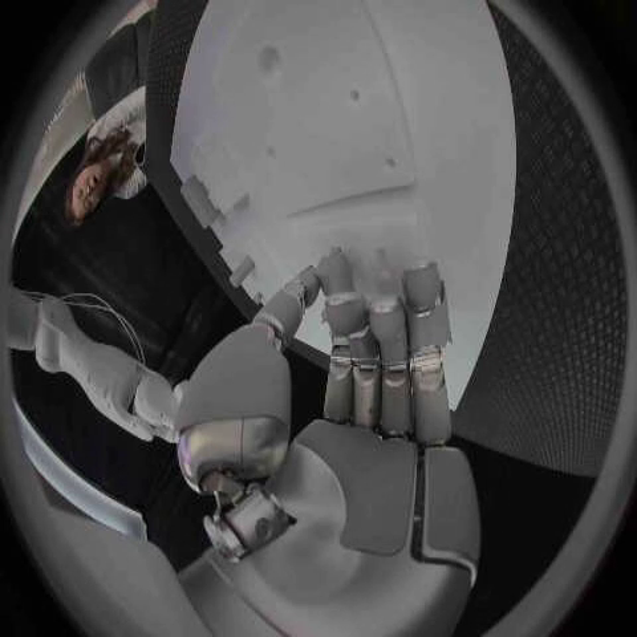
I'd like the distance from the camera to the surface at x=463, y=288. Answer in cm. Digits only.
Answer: 9.8
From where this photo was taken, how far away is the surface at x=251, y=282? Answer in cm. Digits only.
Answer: 29.1
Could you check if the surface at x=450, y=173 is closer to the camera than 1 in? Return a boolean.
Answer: False
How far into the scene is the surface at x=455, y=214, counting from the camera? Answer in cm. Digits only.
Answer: 7.4
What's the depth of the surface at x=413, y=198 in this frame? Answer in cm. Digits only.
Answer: 8.4
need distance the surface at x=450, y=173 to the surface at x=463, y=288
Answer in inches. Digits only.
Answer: 2.5
